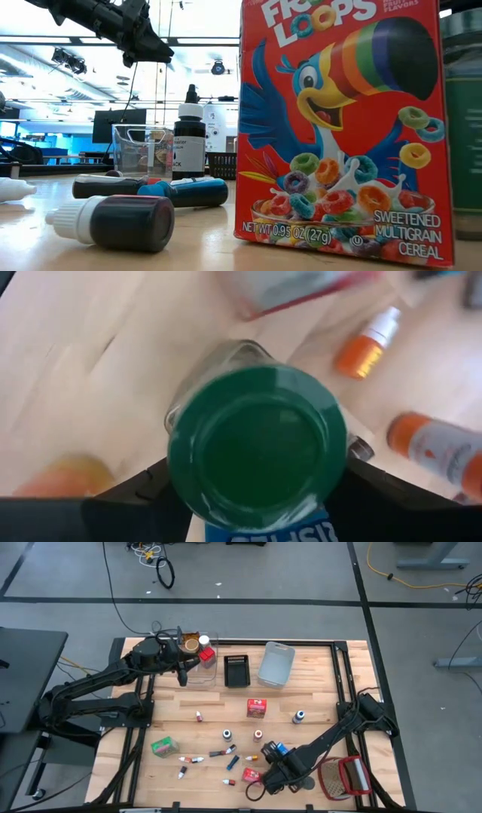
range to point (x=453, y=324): 172 mm
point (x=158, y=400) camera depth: 158 mm
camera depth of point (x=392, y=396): 180 mm
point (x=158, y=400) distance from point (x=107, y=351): 42 mm
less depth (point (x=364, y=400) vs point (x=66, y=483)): point (x=66, y=483)
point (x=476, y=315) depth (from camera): 172 mm
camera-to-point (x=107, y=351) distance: 146 mm
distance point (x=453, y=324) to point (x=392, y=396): 64 mm
